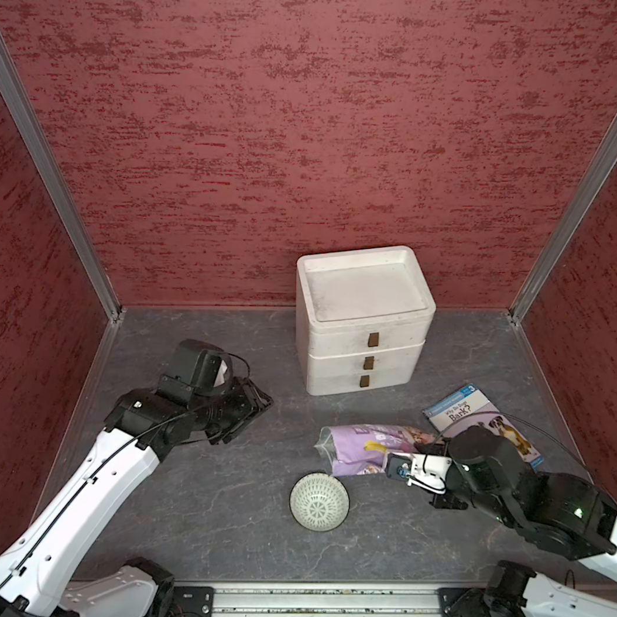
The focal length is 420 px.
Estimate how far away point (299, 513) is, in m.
0.847
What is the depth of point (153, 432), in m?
0.479
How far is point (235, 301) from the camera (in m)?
1.258
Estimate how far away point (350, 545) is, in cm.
83.0
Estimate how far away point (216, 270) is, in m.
1.164
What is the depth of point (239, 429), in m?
0.666
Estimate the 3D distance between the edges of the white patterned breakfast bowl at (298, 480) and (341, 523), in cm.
11.6
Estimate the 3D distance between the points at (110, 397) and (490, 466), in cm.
87.5
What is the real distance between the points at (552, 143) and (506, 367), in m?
0.531
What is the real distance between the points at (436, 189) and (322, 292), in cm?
36.3
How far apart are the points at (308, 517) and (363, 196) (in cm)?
71.8
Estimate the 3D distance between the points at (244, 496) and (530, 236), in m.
0.942
